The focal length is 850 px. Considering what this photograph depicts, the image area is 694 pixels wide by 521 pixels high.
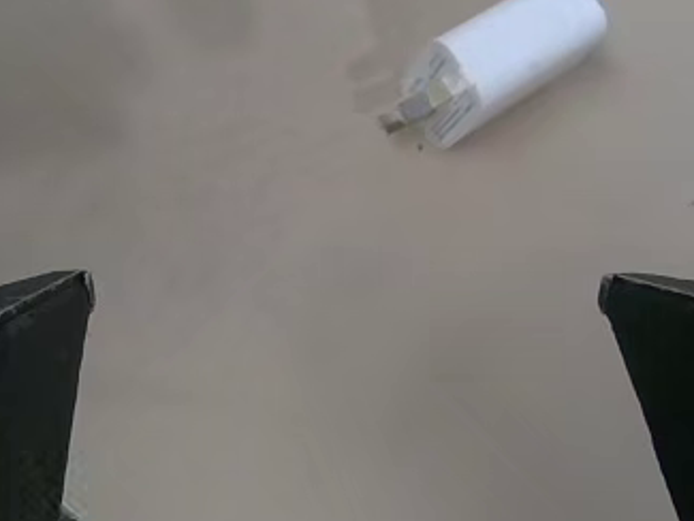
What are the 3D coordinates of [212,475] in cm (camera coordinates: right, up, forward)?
(-3.5, -5.5, 21.9)

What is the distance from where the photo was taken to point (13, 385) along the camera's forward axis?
7.4cm

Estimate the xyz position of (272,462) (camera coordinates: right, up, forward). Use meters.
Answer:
(-0.020, -0.052, 0.222)

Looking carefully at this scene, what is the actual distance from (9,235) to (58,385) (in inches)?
5.59

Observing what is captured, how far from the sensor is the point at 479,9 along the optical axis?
264mm

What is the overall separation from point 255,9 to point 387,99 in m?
0.047

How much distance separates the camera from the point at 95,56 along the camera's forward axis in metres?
0.232

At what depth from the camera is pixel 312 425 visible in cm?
22.6

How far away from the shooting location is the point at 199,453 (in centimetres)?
22.0

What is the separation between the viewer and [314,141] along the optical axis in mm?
243

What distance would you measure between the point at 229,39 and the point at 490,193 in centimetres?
8.9

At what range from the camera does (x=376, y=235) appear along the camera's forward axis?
0.794 feet

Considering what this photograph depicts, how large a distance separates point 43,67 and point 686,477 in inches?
7.78

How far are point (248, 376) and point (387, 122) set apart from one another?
0.278ft

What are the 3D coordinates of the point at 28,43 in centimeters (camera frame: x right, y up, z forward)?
(-8.9, 6.1, 22.8)

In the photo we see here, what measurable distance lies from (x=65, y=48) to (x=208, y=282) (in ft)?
0.256

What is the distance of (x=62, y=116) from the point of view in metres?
0.227

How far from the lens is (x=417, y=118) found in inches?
9.68

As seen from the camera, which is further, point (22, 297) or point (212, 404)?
point (212, 404)

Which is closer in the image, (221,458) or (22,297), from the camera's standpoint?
(22,297)

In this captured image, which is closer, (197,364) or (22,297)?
(22,297)
